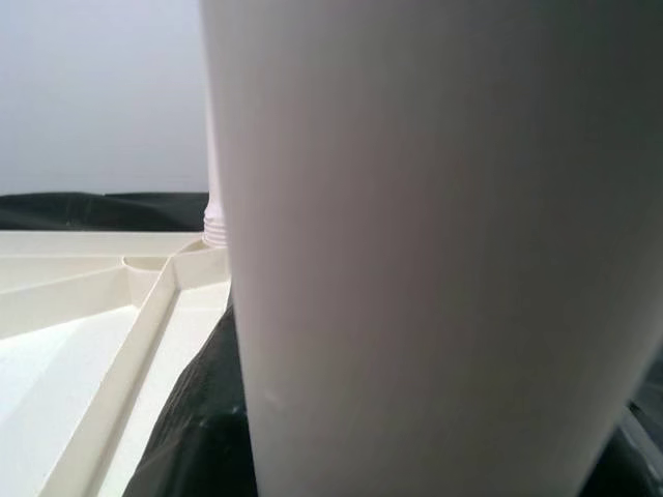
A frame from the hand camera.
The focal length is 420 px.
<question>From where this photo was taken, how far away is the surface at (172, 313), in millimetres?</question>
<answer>330 mm</answer>
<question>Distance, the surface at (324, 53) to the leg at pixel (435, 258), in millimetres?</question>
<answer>27 mm</answer>
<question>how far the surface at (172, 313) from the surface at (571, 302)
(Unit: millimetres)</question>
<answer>321 mm</answer>
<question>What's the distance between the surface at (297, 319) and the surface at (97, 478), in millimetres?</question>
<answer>191 mm</answer>
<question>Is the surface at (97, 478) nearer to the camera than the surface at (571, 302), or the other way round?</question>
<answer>the surface at (571, 302)</answer>
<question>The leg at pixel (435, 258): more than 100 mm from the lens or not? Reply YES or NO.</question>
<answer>NO</answer>
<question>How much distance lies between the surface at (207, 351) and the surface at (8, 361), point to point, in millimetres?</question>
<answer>282 mm</answer>
